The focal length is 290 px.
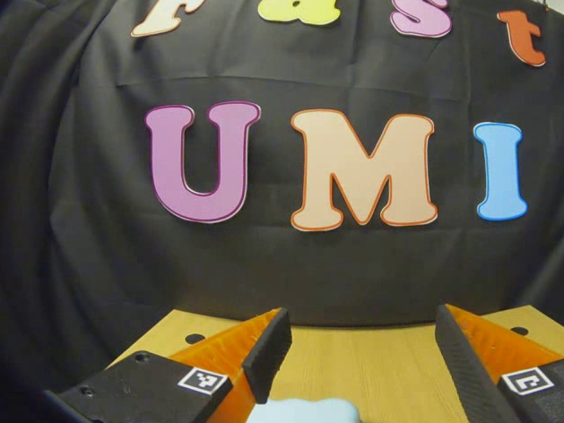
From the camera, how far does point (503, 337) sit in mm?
86

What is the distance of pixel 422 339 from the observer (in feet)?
1.847

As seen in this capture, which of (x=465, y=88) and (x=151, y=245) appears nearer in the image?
(x=465, y=88)

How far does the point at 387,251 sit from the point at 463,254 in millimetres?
191

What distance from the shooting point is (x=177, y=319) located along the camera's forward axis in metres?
0.717

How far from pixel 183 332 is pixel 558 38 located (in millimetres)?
1557

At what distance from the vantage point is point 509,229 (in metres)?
0.540

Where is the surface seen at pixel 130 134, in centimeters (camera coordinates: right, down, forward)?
(-41.2, -20.6, 65.4)

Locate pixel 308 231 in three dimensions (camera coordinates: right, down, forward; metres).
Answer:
(0.056, 0.049, 0.611)

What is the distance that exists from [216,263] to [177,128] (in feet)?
1.181

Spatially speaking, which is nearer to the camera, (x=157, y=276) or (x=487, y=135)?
(x=487, y=135)

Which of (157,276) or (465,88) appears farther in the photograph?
(157,276)

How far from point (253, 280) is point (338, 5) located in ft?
2.608

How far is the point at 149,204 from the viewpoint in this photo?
26.53 inches

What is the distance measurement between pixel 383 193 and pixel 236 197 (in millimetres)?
315

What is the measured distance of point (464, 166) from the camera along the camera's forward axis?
1.785ft

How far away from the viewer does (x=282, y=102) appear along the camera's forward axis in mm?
576

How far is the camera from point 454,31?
0.509 meters

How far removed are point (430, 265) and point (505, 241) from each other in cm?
21.6

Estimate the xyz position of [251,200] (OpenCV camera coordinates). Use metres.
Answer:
(-0.067, -0.026, 0.618)

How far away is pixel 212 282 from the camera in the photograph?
68.9 centimetres
